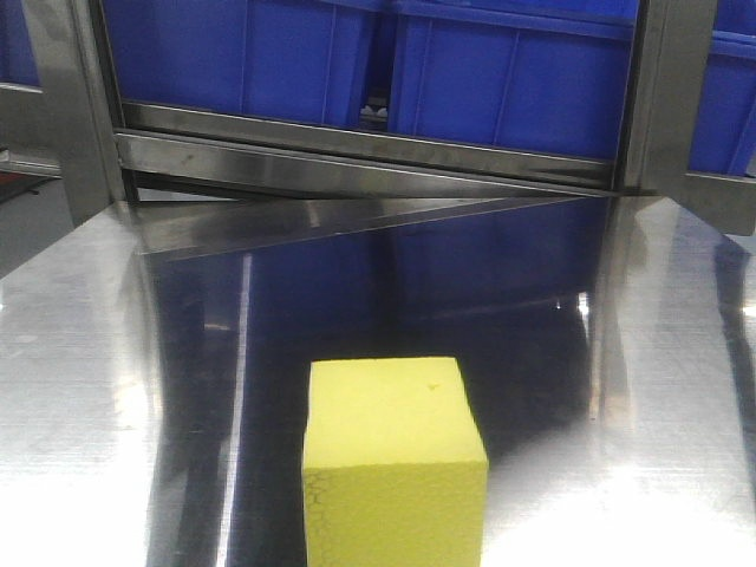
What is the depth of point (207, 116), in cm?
69.6
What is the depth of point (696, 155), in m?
0.726
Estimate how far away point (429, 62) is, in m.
0.682
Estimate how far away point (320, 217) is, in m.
0.681
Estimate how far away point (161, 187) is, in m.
0.746
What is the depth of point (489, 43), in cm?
67.5
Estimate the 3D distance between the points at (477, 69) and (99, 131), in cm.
43.4
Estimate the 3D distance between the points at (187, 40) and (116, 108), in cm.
11.4
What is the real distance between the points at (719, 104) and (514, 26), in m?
0.269
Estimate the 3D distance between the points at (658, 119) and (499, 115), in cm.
17.7
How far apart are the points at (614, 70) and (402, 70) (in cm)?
25.0
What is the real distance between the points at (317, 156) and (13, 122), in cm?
35.6
